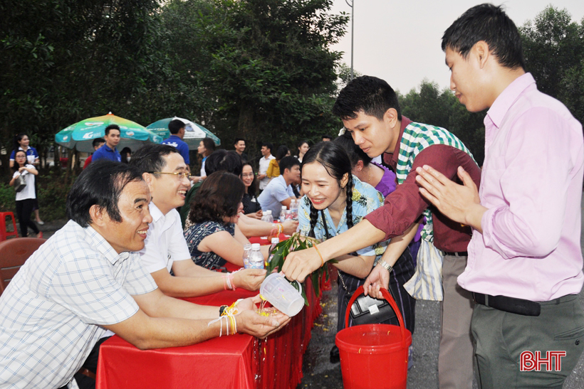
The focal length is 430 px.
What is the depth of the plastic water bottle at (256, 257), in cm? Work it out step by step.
Opposite edges: (256, 243), (256, 268)
Real size ~ 17.1 cm
Apparent size = 268 - 243 = 25 px
Distance from the camera = focal length * real size / apparent size = 430 * 17.1 / 25 = 294.1 cm
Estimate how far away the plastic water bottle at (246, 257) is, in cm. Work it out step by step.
Opposite edges: (248, 243), (245, 268)
Real size ~ 17.5 cm
Apparent size = sqrt((248 - 245)**2 + (268 - 243)**2) = 25 px
Distance from the camera = focal length * real size / apparent size = 430 * 17.5 / 25 = 301.0 cm
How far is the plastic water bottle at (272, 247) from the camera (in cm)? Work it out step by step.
Opposite edges: (275, 237), (269, 262)
Real size ~ 19.4 cm
Apparent size = sqrt((275 - 269)**2 + (262 - 237)**2) = 26 px
Distance from the camera = focal length * real size / apparent size = 430 * 19.4 / 26 = 320.8 cm
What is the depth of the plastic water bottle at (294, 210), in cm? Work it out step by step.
Opposite edges: (295, 198), (294, 220)
Real size ~ 27.7 cm
Apparent size = sqrt((295 - 294)**2 + (220 - 198)**2) = 22 px
Distance from the camera = focal length * real size / apparent size = 430 * 27.7 / 22 = 541.4 cm
